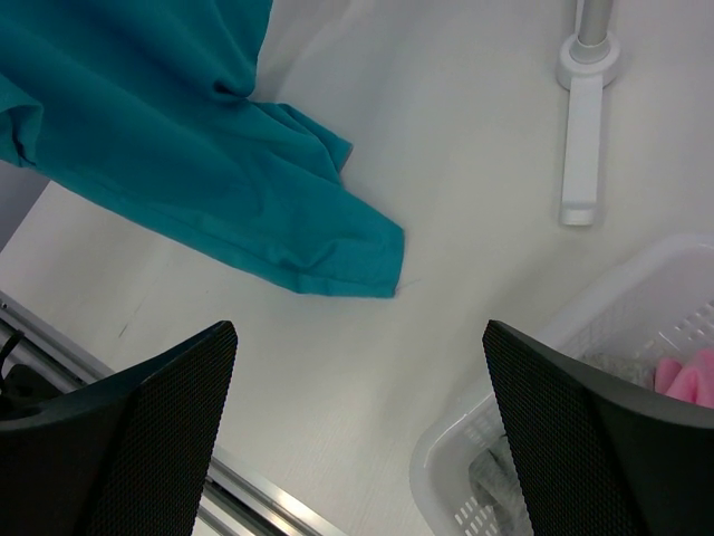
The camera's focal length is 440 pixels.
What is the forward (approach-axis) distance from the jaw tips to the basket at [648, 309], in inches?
4.0
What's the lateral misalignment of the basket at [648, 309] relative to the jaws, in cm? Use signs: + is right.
21.1
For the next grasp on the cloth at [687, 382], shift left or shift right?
right
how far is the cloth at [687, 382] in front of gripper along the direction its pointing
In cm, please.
4.2
